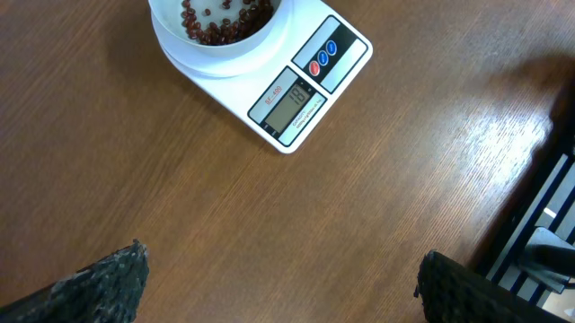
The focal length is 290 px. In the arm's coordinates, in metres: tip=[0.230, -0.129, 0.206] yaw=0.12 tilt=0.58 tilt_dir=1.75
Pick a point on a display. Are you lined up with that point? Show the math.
Display: at (288, 108)
Where the gripper would land: (293, 218)
Error right in the picture ≈ -0.006 m
Error up in the picture ≈ 0.115 m
Picture right, in the arm's axes = (cos(yaw), sin(yaw)) = (cos(0.12), sin(0.12)) = (0.993, 0.120)
Picture up, in the arm's axes = (-sin(yaw), cos(yaw)) = (-0.120, 0.993)
Move = error right * picture right + error up * picture up = -0.006 * (0.993, 0.120) + 0.115 * (-0.120, 0.993) = (-0.020, 0.113) m
New position = tip + move = (0.230, -0.129) + (-0.020, 0.113) = (0.210, -0.016) m
Length of the move = sqrt((-0.020)^2 + 0.113^2) = 0.115 m
Lined up (within 0.02 m)? 0.115 >= 0.02, so no
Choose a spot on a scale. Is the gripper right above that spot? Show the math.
Scale: at (278, 82)
Where the gripper would land: (293, 218)
Error right in the picture ≈ -0.016 m
Error up in the picture ≈ 0.141 m
Picture right, in the arm's axes = (cos(yaw), sin(yaw)) = (cos(0.12), sin(0.12)) = (0.993, 0.120)
Picture up, in the arm's axes = (-sin(yaw), cos(yaw)) = (-0.120, 0.993)
Move = error right * picture right + error up * picture up = -0.016 * (0.993, 0.120) + 0.141 * (-0.120, 0.993) = (-0.033, 0.138) m
New position = tip + move = (0.230, -0.129) + (-0.033, 0.138) = (0.197, 0.009) m
Length of the move = sqrt((-0.033)^2 + 0.138^2) = 0.142 m
Lined up (within 0.02 m)? 0.142 >= 0.02, so no
